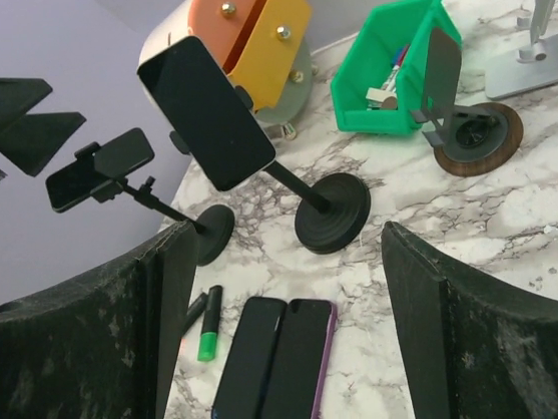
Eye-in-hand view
Input: Suppose the dark phone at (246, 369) were carried across to the other side of the gripper. Would the gripper then be to the right of it, as the camera sees it?
1: no
2: yes
Output: 1
Input: To get farther from the dark phone, which way should the gripper slide sideways in the camera's view, right or left?
1: left
2: right
Output: 2
